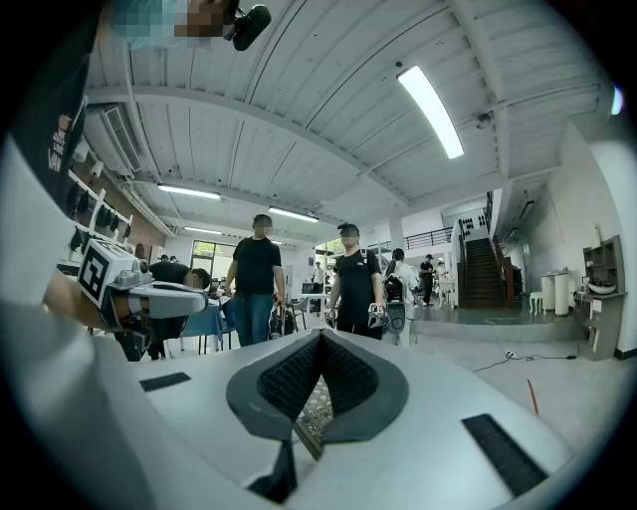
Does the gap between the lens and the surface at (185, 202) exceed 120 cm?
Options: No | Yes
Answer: Yes
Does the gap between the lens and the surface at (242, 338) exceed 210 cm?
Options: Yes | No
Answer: No
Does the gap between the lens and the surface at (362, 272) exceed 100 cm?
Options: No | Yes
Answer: Yes
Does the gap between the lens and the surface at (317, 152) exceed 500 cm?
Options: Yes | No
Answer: No
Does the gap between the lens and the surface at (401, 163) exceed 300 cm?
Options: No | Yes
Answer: No
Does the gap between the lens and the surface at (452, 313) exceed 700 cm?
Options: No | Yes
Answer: No
